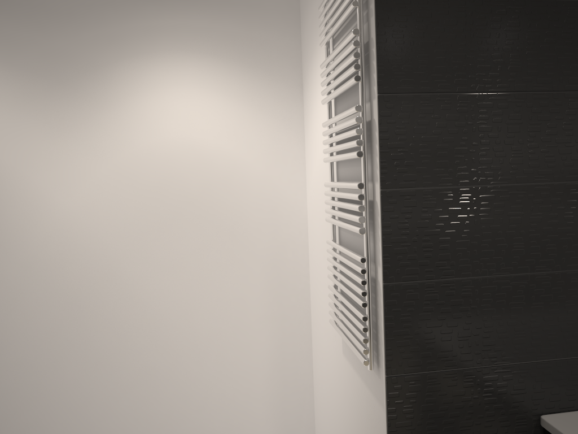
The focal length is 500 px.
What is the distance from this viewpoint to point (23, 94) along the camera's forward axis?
95.6 inches

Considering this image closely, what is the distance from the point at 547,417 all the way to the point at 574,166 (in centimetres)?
79

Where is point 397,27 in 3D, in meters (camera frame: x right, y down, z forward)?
(0.32, -0.50, 1.46)

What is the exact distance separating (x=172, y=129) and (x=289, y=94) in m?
0.63

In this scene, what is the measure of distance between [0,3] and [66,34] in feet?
1.08

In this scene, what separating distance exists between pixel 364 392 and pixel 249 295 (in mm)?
1033

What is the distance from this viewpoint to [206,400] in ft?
8.60

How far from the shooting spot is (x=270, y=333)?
2656 millimetres

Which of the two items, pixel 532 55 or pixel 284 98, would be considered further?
pixel 284 98

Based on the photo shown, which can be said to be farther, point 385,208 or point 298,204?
point 298,204

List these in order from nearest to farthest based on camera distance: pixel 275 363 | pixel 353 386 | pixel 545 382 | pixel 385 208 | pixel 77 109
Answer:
pixel 385 208, pixel 545 382, pixel 353 386, pixel 77 109, pixel 275 363

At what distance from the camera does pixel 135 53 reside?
2.50 metres

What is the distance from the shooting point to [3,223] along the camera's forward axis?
2440mm

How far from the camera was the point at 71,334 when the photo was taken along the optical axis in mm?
2508

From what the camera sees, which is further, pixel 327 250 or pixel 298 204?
pixel 298 204

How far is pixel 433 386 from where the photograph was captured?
5.00ft

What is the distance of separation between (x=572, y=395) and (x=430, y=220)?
0.74 metres

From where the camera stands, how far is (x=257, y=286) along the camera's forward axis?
2636 mm

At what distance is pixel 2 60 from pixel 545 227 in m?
2.46

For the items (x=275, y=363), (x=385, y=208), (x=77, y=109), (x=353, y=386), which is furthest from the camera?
(x=275, y=363)

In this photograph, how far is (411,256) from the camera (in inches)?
59.0

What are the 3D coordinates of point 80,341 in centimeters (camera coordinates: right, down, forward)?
(-105, 71, 252)

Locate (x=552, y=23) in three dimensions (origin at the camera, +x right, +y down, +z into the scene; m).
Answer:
(0.81, -0.54, 1.53)
